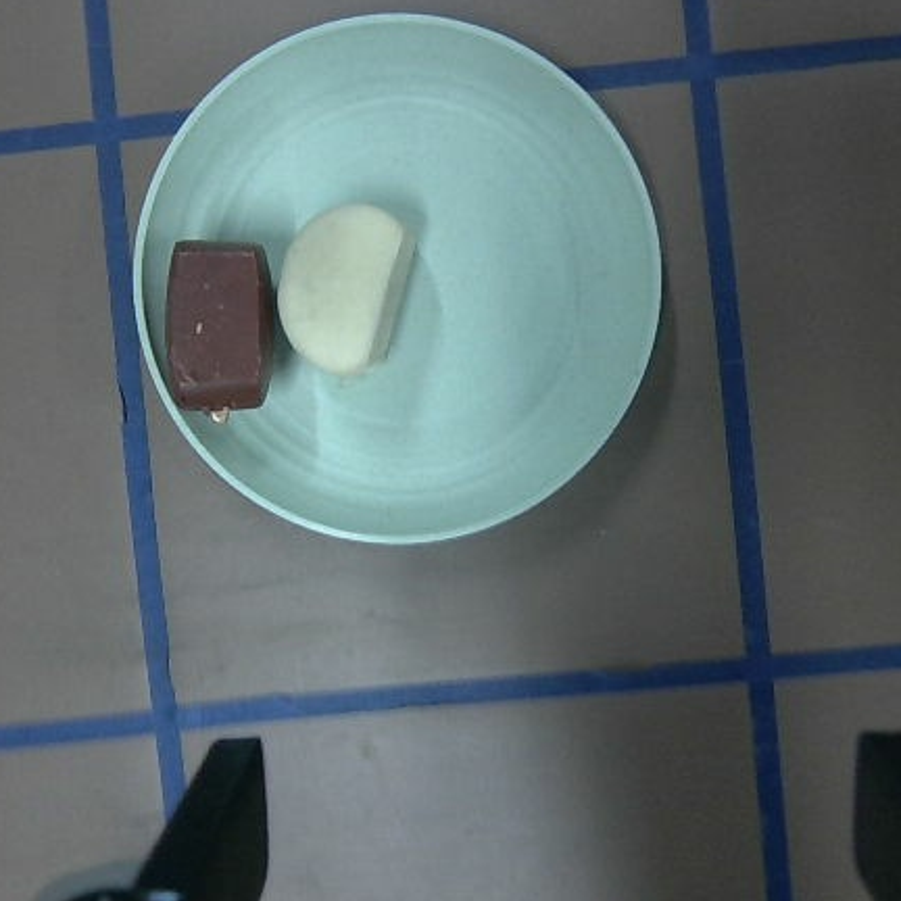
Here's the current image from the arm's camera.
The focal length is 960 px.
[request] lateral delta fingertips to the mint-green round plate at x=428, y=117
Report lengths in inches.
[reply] Should be 1.3 in to the left.
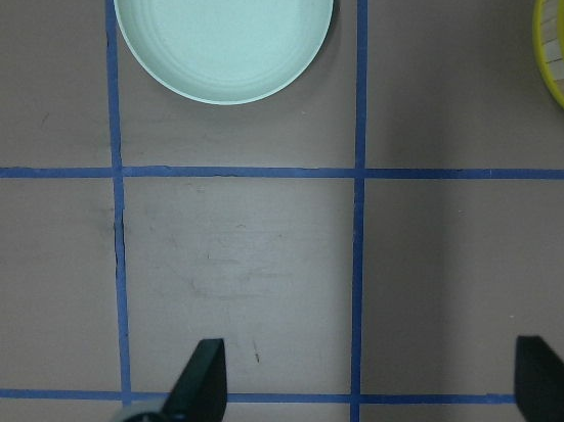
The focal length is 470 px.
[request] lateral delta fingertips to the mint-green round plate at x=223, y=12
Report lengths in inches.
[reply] Should be 4.5 in to the left.
